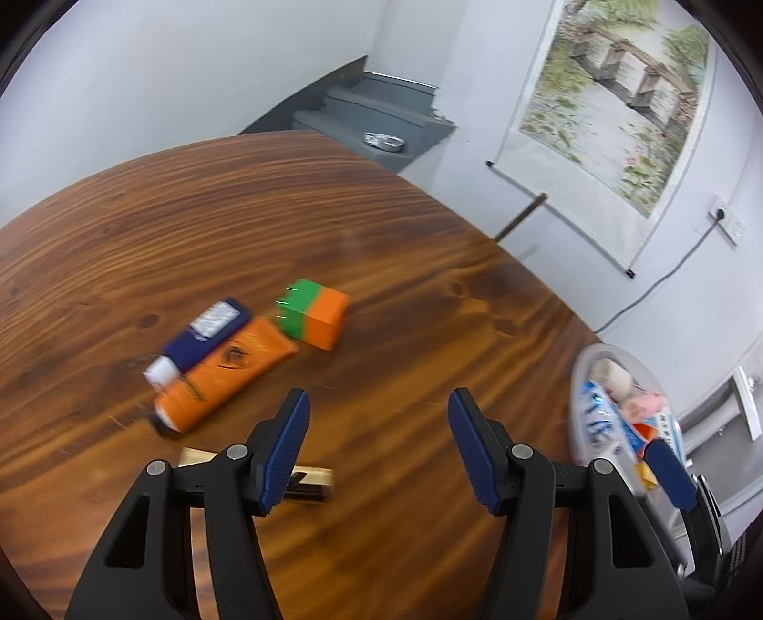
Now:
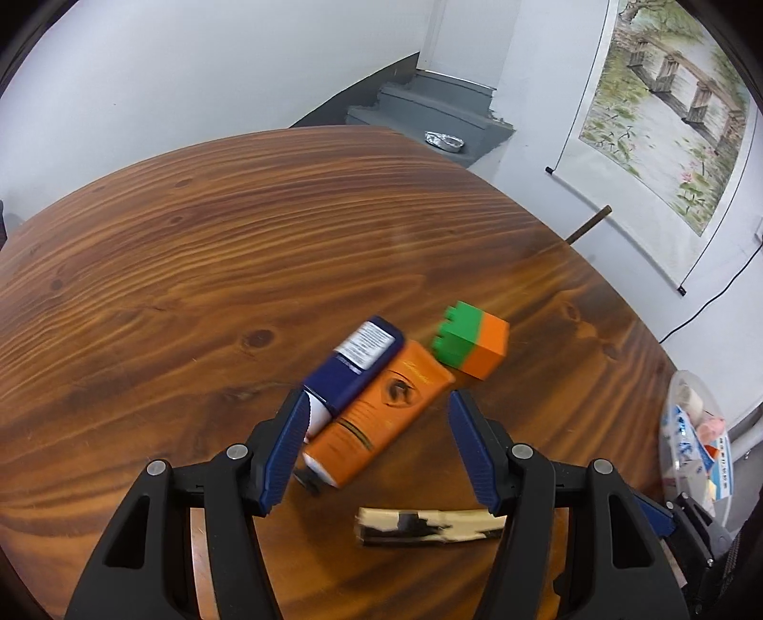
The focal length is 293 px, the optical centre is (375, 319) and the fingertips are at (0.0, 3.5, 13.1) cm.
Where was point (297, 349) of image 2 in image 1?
[174, 328]
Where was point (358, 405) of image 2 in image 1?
[199, 366]
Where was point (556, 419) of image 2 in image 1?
[414, 392]
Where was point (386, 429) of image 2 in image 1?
[215, 385]
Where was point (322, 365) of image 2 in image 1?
[179, 336]
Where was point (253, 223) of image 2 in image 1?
[164, 229]
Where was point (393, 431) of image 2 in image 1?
[224, 388]
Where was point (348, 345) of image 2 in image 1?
[200, 320]
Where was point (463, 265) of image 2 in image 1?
[337, 251]
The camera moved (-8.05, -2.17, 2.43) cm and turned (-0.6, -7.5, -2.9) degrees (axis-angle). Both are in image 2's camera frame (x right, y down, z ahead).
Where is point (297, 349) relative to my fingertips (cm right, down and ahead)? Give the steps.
In image 1: (174, 328)
Lens distortion: too large to triangulate
Depth ~ 18.1 cm
Right of the camera ~ -5.0 cm
Down from the camera ~ 1.9 cm
Offset = (right, down, depth) - fingertips = (-5.0, 1.9, 18.1) - (0.0, 3.5, 13.1) = (-5.0, -1.6, 5.0) cm
Is that point where the fingertips would close? no
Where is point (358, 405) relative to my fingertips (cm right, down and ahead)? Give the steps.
In image 1: (199, 366)
Lens distortion: too large to triangulate
Depth ~ 14.5 cm
Right of the camera ~ -0.9 cm
Down from the camera ~ 4.4 cm
Offset = (right, down, depth) - fingertips = (-0.9, 4.4, 14.5) - (0.0, 3.5, 13.1) = (-0.9, 0.9, 1.4) cm
Is that point where the fingertips would close? maybe
